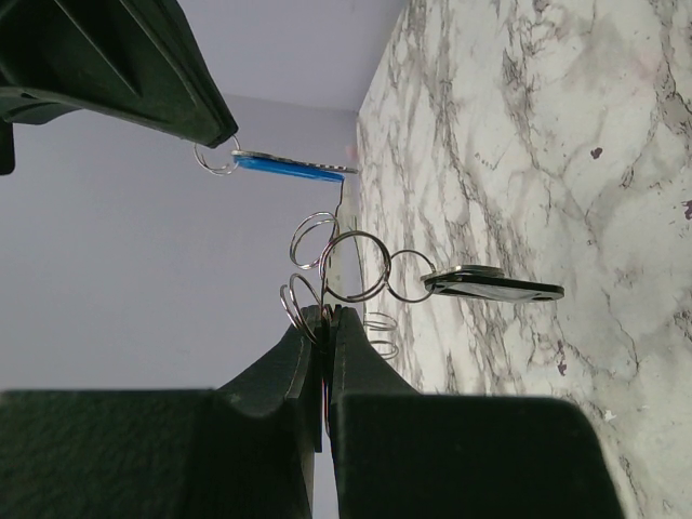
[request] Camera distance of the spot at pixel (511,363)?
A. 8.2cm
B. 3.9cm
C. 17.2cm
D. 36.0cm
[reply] D
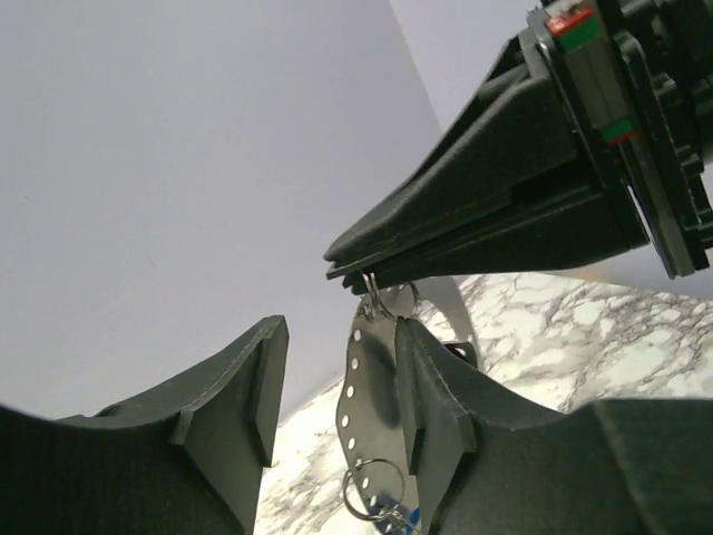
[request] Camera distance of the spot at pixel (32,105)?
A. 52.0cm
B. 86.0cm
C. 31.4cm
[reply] A
